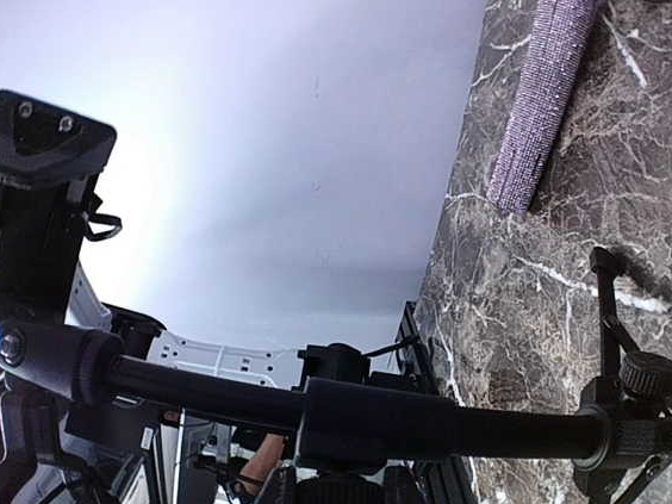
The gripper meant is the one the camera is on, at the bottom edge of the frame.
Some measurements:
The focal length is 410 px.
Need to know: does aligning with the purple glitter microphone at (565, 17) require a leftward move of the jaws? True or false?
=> false
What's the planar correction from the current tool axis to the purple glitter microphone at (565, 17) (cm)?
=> right 15.2cm and up 15.6cm
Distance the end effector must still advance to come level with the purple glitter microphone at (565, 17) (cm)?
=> 20.0cm
